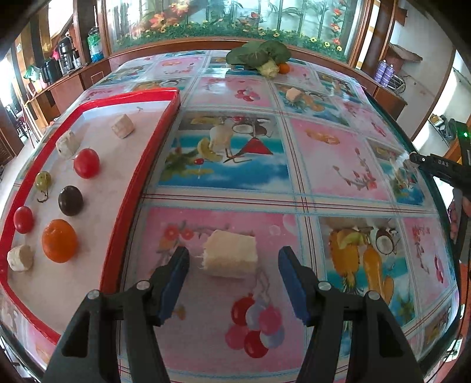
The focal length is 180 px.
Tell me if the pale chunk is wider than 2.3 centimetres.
yes
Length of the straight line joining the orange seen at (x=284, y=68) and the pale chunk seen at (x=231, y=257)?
42.5 centimetres
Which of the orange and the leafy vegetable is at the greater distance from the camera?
the orange
